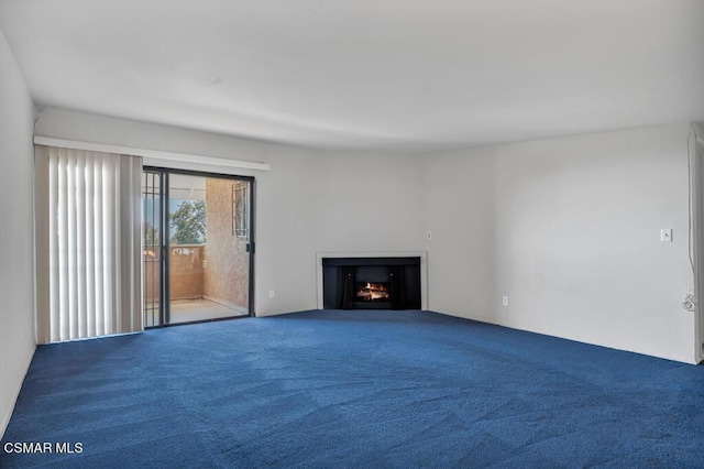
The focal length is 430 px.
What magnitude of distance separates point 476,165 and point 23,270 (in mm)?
5253

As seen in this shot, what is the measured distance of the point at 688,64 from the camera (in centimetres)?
290

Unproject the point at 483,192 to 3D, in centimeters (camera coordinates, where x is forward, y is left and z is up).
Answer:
(591, -182, 59)

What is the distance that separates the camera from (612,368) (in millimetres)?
3910

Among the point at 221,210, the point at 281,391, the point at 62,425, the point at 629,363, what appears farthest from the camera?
the point at 221,210

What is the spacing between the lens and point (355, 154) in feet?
21.8

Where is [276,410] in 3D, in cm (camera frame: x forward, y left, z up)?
(293, 52, -121)

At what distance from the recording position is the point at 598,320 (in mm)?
4809

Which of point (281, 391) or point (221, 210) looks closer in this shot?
point (281, 391)

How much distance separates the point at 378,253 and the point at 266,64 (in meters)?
4.03

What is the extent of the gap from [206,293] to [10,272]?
3.22 meters

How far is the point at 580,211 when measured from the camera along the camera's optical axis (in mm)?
4949

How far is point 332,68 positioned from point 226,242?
3.70m

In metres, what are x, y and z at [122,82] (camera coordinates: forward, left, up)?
(3.48, 1.87, 1.25)

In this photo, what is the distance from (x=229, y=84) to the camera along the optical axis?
3453 millimetres

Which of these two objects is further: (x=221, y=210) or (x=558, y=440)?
(x=221, y=210)

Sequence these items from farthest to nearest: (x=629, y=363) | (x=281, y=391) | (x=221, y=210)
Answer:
(x=221, y=210)
(x=629, y=363)
(x=281, y=391)

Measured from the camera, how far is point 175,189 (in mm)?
5457

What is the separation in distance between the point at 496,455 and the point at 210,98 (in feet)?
11.6

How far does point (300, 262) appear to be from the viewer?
641 cm

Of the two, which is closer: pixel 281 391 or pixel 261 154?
pixel 281 391

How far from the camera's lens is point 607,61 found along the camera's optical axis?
2.88 metres

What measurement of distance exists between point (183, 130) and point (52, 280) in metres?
2.21
